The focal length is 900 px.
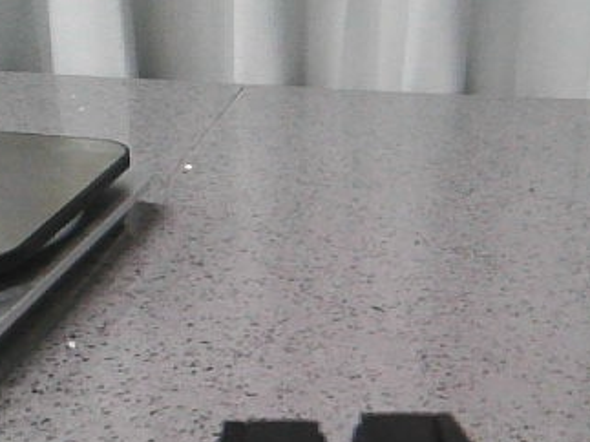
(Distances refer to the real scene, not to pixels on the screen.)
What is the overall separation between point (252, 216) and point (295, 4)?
0.301m

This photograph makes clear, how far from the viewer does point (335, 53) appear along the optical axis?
28.47 inches

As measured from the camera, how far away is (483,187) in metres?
0.502

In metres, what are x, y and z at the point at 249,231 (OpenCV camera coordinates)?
(-0.022, 0.005, 0.441)

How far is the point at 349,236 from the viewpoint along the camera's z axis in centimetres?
43.6

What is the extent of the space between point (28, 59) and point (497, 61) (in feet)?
1.273

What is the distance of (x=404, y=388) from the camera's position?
1.032 feet

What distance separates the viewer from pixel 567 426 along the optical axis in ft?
0.962

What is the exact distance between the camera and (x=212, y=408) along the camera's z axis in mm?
302

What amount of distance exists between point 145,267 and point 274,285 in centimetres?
6.0

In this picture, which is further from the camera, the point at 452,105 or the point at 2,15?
the point at 2,15

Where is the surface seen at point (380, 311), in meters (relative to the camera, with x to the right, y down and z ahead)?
(0.035, 0.037, 0.366)

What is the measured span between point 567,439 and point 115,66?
536 mm

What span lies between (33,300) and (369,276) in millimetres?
145

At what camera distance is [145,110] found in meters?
0.641

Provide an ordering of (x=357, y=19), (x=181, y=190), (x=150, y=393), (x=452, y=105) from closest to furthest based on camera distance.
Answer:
(x=150, y=393) → (x=181, y=190) → (x=452, y=105) → (x=357, y=19)

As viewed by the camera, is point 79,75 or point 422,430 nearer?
point 422,430

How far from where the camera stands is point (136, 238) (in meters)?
0.430

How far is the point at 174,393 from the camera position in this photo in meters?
0.309

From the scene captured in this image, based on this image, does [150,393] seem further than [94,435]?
Yes

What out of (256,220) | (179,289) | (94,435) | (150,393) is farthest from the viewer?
(256,220)

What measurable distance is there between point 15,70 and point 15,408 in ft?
1.722

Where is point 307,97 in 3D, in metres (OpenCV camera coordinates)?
(0.010, -0.093, 0.678)
